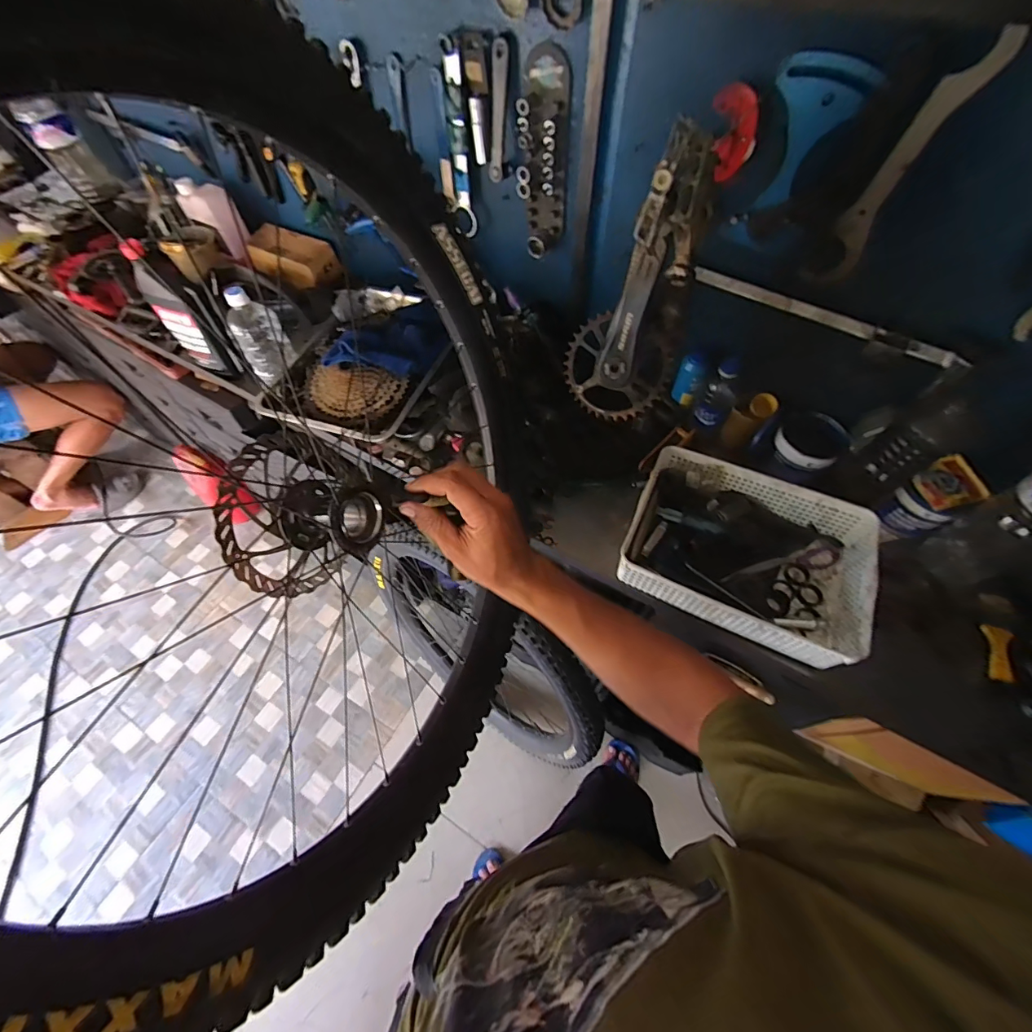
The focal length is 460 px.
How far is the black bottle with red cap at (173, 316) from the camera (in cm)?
88.8
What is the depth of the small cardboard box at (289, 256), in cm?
111.1
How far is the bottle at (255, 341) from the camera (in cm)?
85.5
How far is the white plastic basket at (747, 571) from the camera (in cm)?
70.5
